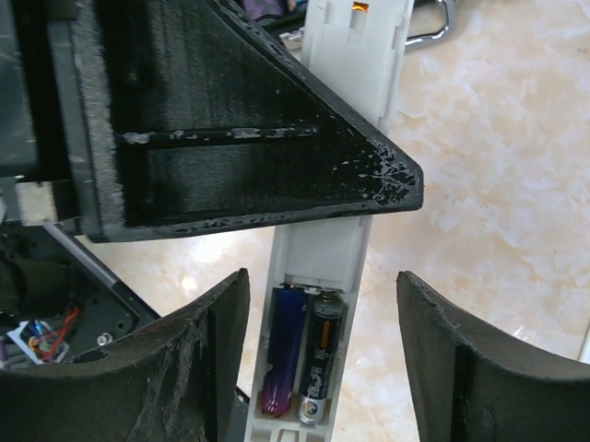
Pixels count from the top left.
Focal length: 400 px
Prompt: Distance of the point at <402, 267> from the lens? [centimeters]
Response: 35.6 cm

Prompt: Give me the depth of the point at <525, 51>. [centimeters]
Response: 34.0 cm

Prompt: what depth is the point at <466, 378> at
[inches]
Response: 2.8 in

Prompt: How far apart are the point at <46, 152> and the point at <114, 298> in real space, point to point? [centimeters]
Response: 37.6 cm

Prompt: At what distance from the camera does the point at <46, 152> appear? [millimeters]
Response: 92 mm

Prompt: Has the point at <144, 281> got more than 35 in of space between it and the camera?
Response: no

